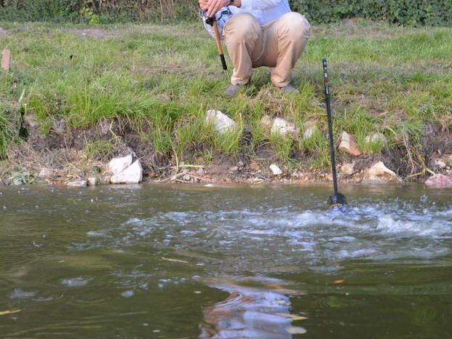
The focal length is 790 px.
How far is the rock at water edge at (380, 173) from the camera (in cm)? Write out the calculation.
Edges: (362, 180), (402, 180)
True size ≈ 29.4 cm
Size in pixels = 402 - 362 = 40 px
Distance = focal length · true size / size in pixels = 790 · 29.4 / 40 = 580.6 cm
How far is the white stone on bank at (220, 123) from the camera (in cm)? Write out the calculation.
Edges: (207, 110), (232, 129)
True size ≈ 24.1 cm
Size in pixels = √((232 - 207)² + (129 - 110)²) = 31 px
Distance = focal length · true size / size in pixels = 790 · 24.1 / 31 = 614.2 cm
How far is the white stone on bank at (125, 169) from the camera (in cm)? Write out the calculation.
Edges: (108, 168), (142, 168)
True size ≈ 24.5 cm
Size in pixels = 142 - 108 = 34 px
Distance = focal length · true size / size in pixels = 790 · 24.5 / 34 = 569.3 cm
